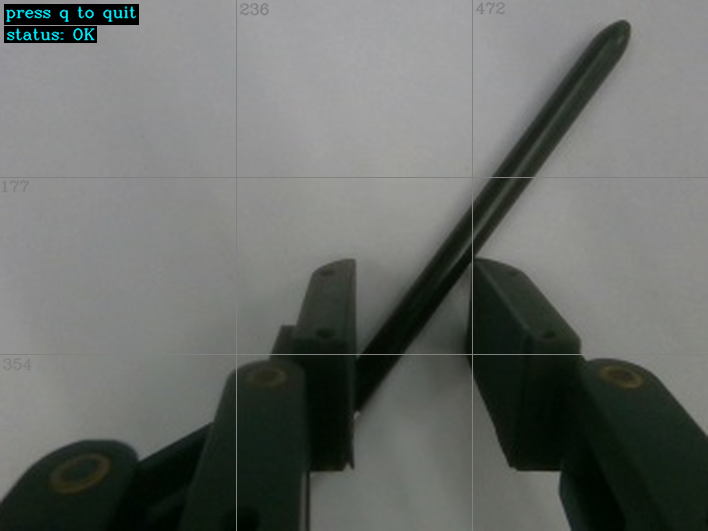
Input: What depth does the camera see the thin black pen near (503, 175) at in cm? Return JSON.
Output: {"answer_cm": 10.4}
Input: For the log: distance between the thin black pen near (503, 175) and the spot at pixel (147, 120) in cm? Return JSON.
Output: {"answer_cm": 8.1}
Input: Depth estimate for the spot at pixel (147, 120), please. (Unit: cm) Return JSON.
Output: {"answer_cm": 11.0}
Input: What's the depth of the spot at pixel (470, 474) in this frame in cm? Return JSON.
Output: {"answer_cm": 10.8}
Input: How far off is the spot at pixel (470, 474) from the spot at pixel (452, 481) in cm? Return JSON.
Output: {"answer_cm": 0.4}
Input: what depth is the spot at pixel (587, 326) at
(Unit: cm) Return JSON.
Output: {"answer_cm": 10.6}
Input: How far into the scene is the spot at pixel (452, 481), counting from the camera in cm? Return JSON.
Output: {"answer_cm": 10.9}
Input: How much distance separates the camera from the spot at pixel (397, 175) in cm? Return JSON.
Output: {"answer_cm": 10.7}
